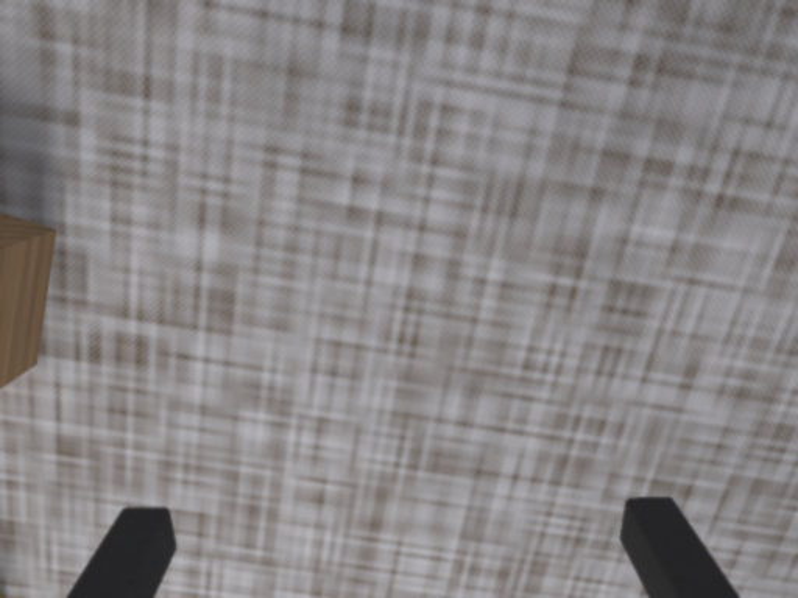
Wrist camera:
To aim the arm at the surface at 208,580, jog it 0.063 m left and 0.089 m down.
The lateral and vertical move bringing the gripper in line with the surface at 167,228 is 0.062 m left and 0.030 m up.
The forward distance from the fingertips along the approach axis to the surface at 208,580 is 0.073 m.
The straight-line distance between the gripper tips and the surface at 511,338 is 0.082 m.
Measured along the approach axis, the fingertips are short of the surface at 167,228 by 0.078 m.
